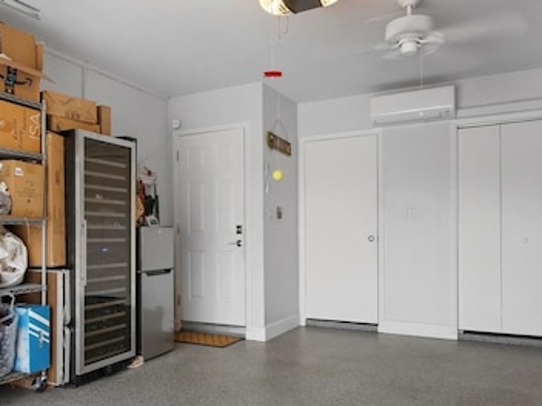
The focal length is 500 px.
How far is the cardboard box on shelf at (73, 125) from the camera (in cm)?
349.2
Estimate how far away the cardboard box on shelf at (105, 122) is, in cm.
384.4
